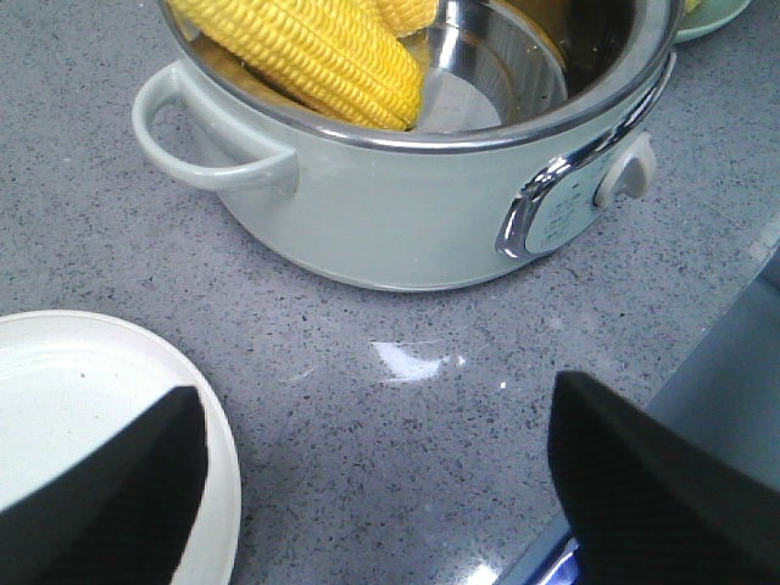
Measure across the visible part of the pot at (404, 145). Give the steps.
Actual size ≈ 21.5 cm
Edge pixels: (140, 145), (648, 145)
Size in the image = 648 − 140 = 508 px
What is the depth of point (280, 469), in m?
0.295
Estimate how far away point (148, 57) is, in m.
0.430
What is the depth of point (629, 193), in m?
0.287
